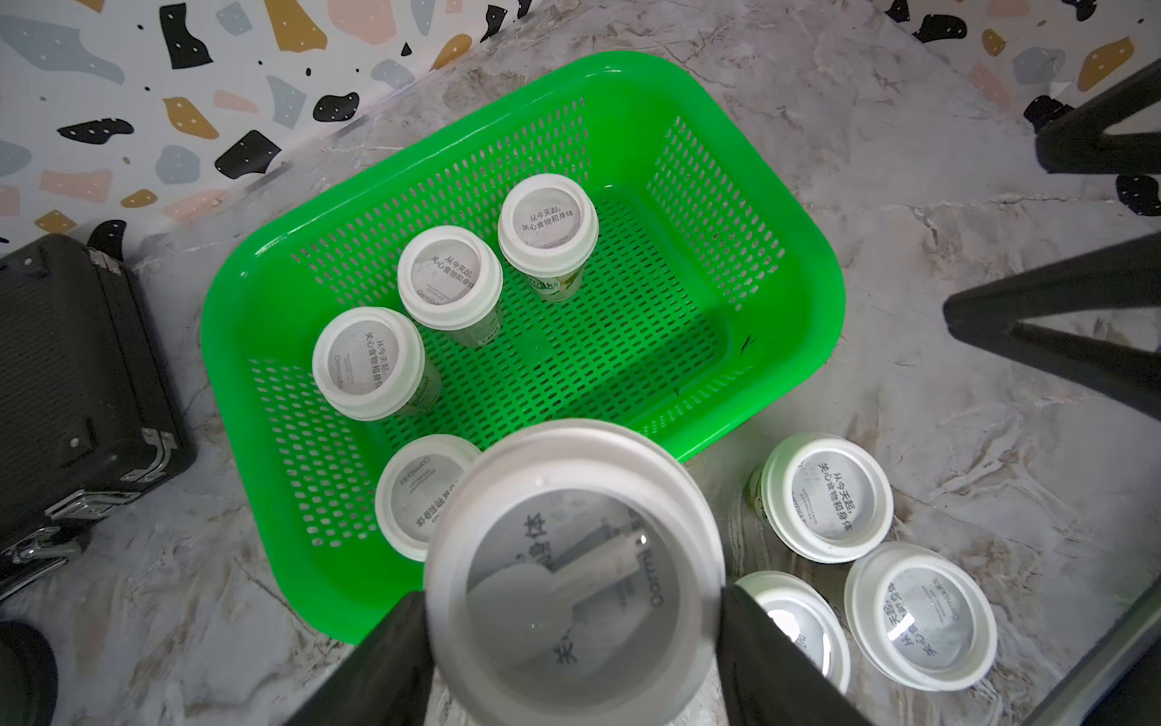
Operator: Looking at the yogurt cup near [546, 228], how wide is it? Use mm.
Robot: I'd estimate 67 mm.
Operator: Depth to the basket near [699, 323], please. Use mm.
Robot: Roughly 340 mm from the viewpoint.
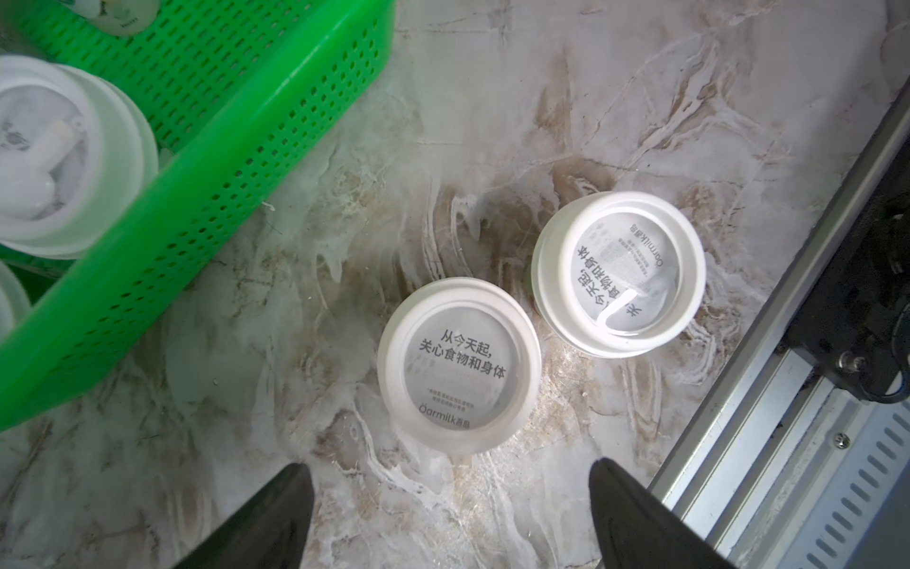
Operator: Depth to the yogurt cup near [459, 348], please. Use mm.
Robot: Roughly 137 mm from the viewpoint.
